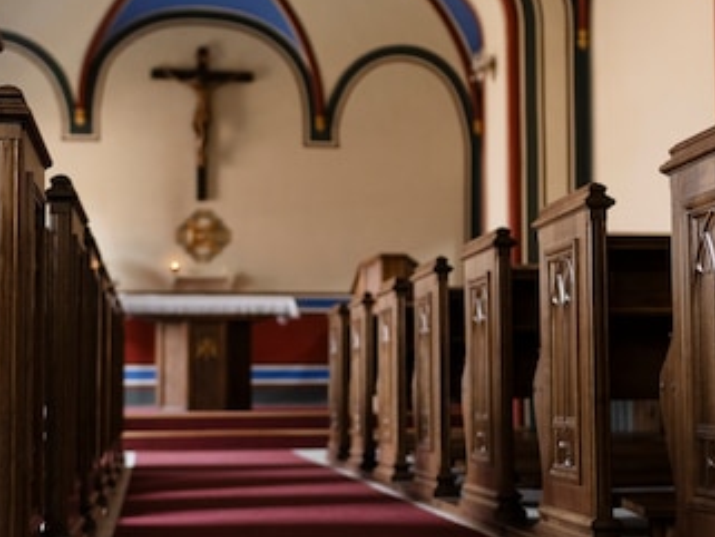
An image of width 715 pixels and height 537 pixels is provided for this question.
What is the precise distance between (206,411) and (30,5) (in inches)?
206

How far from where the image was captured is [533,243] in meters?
11.3

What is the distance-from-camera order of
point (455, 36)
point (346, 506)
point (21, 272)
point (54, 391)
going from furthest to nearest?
point (455, 36) → point (346, 506) → point (54, 391) → point (21, 272)

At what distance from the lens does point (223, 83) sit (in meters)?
15.5

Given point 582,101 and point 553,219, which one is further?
point 582,101

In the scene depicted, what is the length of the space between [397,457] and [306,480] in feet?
2.33

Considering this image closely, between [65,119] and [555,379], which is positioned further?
[65,119]

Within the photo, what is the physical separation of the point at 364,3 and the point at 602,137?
510 cm

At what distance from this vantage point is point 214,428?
1122cm

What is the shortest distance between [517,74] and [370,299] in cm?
387

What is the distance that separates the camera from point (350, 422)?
930 centimetres

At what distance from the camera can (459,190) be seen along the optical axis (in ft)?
52.7

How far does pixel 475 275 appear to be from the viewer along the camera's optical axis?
5.67 m

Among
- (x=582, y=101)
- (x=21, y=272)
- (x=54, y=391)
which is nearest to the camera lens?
(x=21, y=272)

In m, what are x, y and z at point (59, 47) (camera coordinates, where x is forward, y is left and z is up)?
(15.01, 3.31, 2.44)

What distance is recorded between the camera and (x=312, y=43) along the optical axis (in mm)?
15308

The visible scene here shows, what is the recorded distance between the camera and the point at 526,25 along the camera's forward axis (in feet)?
36.8

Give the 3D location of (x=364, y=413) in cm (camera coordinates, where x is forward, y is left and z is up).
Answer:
(844, -4, -91)

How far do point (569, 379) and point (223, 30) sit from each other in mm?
11699

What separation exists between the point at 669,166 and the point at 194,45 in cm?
1233

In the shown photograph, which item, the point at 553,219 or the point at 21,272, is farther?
the point at 553,219

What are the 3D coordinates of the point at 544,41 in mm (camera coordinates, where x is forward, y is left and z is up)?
(11050, -1539, 1868)

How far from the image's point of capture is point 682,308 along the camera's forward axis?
372 cm
